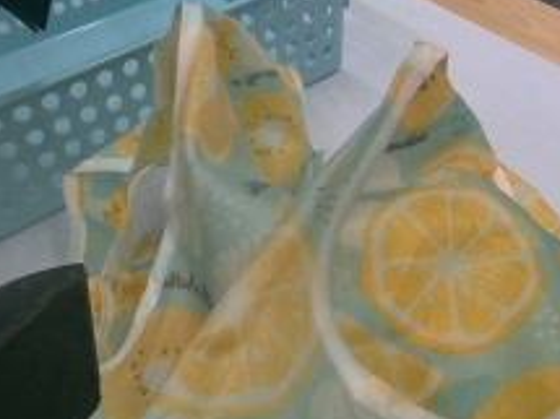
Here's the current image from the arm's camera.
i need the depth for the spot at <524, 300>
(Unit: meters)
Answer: 0.14
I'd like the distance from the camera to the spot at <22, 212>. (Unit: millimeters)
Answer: 328
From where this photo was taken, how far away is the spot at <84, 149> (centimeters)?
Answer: 33
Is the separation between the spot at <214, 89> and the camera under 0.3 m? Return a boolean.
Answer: true
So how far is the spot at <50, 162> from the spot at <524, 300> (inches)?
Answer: 10
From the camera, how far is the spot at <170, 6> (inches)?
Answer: 20
